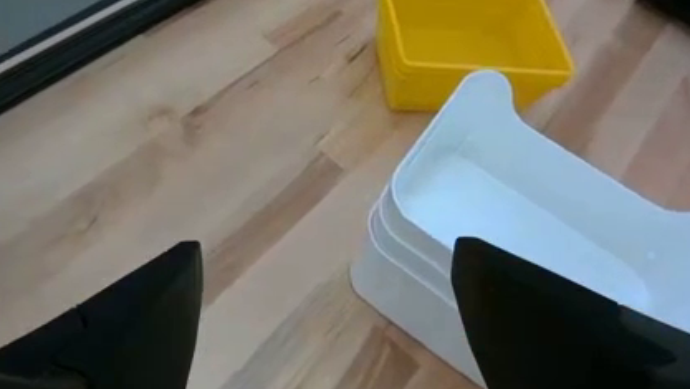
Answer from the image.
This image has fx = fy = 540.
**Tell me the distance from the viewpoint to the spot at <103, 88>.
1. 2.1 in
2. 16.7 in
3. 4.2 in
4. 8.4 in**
2

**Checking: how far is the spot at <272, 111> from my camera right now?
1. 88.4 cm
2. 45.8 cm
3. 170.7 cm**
2

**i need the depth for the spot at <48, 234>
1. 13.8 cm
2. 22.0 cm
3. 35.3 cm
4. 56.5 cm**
3

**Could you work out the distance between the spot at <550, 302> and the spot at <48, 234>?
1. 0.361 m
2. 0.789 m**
1

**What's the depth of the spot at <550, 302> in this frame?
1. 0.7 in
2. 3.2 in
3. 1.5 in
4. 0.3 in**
2

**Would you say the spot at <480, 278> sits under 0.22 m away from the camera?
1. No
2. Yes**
2

